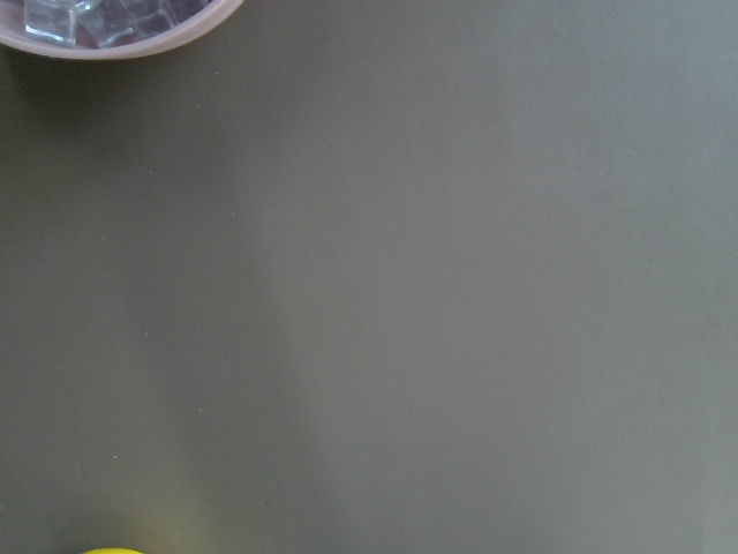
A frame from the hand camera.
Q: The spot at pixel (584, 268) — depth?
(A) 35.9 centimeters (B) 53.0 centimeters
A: (A)
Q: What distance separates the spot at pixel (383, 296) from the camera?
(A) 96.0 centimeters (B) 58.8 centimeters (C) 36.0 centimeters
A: (C)
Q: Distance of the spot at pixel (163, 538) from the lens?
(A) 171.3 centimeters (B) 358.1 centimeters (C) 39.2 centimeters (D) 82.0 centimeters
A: (C)
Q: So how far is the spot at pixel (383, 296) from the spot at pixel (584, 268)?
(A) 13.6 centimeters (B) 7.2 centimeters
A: (A)
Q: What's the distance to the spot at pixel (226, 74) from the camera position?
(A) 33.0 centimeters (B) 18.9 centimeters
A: (A)
